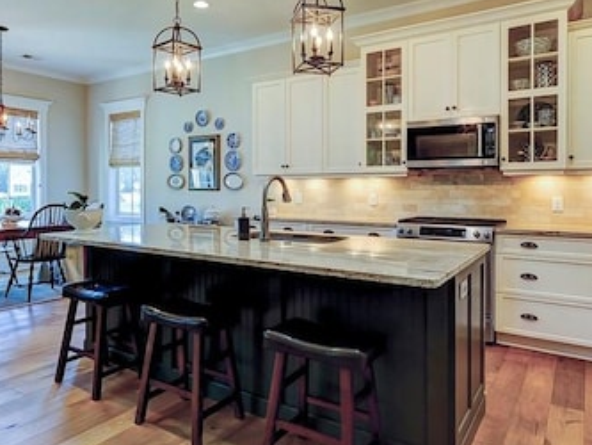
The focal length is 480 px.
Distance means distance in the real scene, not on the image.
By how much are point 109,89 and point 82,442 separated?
578cm

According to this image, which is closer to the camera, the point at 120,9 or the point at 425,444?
the point at 425,444

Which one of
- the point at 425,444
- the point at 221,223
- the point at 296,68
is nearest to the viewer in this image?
the point at 425,444

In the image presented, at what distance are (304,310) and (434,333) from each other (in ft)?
2.08

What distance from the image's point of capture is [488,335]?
3791 mm

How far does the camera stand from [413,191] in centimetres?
447

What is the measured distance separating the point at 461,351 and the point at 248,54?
4.35 meters

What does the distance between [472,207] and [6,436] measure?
3651 mm

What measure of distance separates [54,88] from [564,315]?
6.88 metres

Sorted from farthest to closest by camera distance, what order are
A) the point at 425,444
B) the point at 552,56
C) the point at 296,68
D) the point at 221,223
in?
1. the point at 221,223
2. the point at 552,56
3. the point at 296,68
4. the point at 425,444

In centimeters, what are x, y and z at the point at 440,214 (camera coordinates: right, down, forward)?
(127, -8, 434)

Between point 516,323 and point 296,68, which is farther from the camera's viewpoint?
point 516,323

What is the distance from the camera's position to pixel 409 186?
4.49 meters

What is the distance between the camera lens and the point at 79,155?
7197mm

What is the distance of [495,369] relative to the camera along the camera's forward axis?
130 inches

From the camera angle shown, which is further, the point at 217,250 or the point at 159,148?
the point at 159,148

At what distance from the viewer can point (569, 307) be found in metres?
3.42

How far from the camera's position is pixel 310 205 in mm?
5096

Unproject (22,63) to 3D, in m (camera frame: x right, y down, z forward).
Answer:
(-3.67, -2.13, 6.21)

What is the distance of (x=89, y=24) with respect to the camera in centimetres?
475

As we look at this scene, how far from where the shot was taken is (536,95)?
11.7 ft

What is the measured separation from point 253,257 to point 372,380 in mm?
712

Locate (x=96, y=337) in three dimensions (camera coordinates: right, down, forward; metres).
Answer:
(-1.19, 0.68, 2.88)
